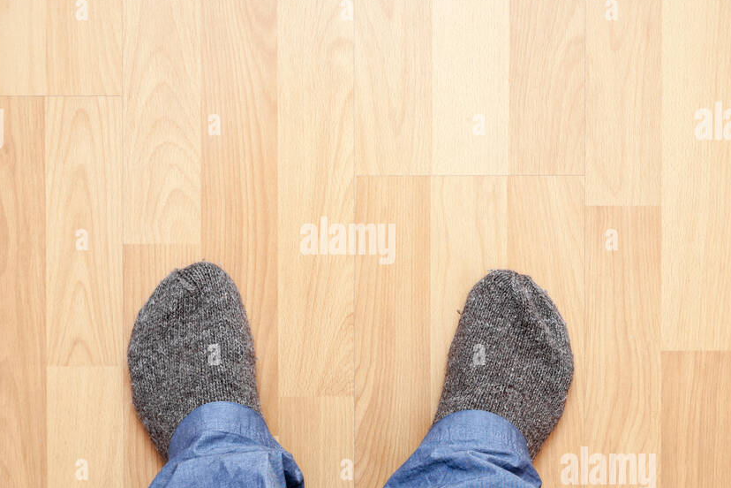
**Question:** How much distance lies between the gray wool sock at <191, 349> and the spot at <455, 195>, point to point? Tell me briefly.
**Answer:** Roughly 252mm in a straight line.

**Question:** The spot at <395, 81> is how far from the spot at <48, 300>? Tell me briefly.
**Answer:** Around 339mm, point to point.

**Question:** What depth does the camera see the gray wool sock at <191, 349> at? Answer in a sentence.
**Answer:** It's 659mm away.

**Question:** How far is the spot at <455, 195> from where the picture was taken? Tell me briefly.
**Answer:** Maybe 666mm.

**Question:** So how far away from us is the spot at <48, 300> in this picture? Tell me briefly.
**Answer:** Estimated at 666mm.

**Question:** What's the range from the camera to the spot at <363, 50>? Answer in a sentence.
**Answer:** Its depth is about 660mm.

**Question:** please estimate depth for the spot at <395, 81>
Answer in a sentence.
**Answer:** It's about 661mm away.

